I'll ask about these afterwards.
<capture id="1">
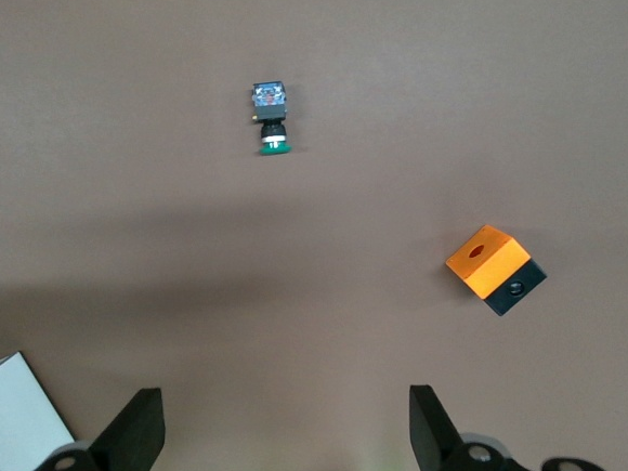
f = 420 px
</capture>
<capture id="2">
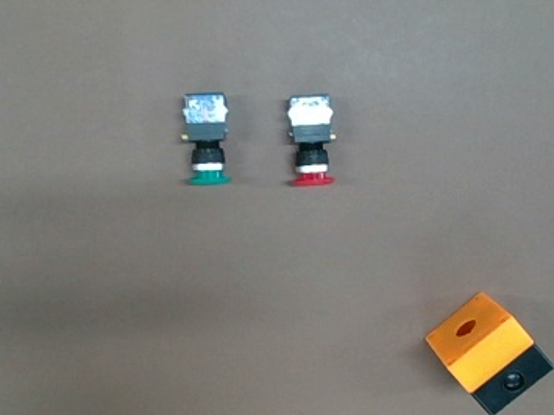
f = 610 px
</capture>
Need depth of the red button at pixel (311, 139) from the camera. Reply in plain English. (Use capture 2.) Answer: Its depth is about 53.6 cm.
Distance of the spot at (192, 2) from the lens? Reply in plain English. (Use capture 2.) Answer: Roughly 53.3 cm from the viewpoint.
